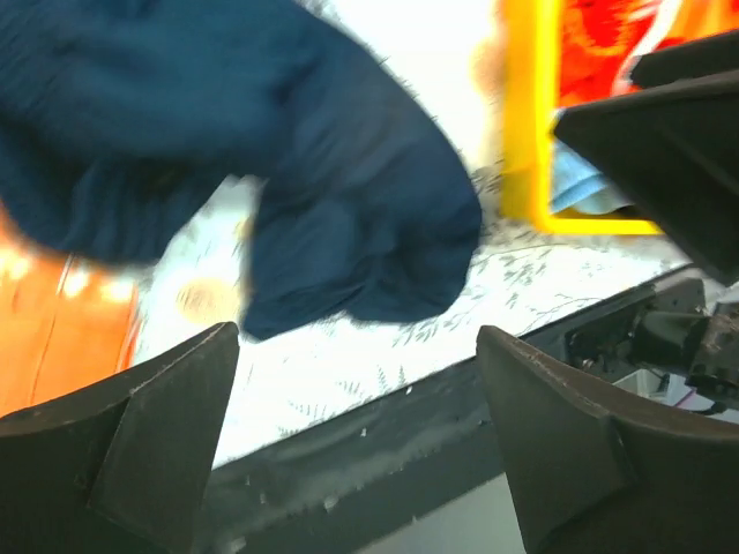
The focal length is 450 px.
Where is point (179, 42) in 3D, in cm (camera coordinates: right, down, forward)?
(-9.9, -13.1, 24.6)

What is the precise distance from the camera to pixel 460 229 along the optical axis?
31.9cm

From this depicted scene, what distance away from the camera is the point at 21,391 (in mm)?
240

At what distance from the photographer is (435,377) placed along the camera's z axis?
38.7cm

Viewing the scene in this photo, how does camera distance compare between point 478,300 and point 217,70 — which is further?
point 478,300

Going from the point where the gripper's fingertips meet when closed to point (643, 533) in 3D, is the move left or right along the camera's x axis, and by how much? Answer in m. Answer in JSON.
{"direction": "right", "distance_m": 0.044}

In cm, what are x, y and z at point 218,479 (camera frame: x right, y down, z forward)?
(-10.3, 14.4, 32.6)

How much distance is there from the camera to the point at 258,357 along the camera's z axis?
32.8cm

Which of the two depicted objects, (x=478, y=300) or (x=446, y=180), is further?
(x=478, y=300)

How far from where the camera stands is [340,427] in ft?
1.18

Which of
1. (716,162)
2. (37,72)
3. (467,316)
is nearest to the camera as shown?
(716,162)

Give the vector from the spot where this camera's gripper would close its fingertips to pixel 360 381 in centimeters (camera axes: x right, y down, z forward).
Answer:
(0.2, 6.2, 21.2)

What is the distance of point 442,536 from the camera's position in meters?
0.41

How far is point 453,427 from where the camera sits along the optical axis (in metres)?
0.40

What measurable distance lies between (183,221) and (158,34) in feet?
0.34

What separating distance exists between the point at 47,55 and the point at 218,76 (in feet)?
0.26

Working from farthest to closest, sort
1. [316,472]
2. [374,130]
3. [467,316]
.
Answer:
[467,316] → [316,472] → [374,130]

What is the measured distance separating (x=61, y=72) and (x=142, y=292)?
134 millimetres

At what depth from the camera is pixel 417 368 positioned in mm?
379

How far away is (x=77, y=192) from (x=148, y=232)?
1.67 inches

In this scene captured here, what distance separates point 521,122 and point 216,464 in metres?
0.35

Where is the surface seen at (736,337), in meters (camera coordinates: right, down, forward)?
(0.306, 0.046, 0.364)

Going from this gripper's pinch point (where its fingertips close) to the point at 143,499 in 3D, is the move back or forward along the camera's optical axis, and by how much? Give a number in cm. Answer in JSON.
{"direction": "back", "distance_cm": 6.2}

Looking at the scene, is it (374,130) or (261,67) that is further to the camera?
(374,130)

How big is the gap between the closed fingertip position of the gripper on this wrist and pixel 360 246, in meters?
0.16

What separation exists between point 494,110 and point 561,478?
1.162ft

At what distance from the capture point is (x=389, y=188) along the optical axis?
290 millimetres
